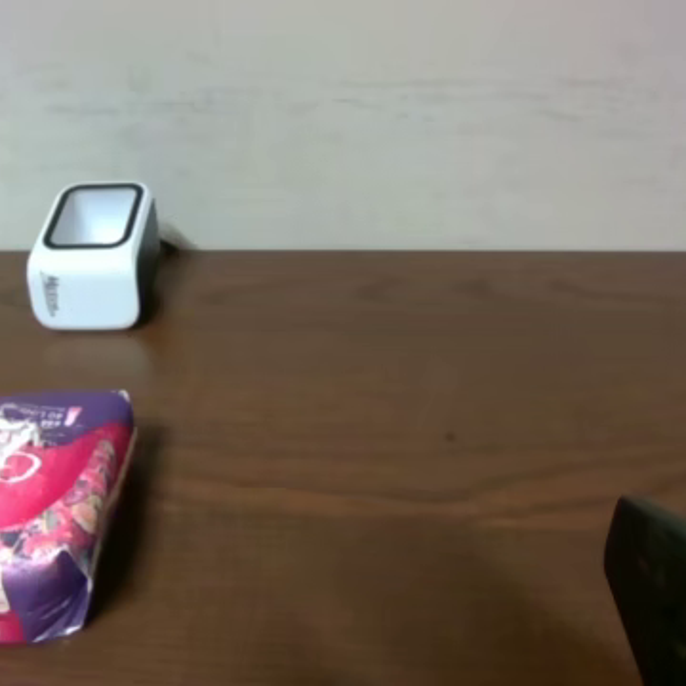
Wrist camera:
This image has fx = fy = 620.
How far is the pink-and-purple packet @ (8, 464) displaced sideways from the gripper fingers?
1. 125 millimetres to the left
2. 125 millimetres to the right
1

Along the direction of approach, how far does the pink-and-purple packet lie ahead of the tips?
1. 328 millimetres
2. 160 millimetres
3. 78 millimetres
2

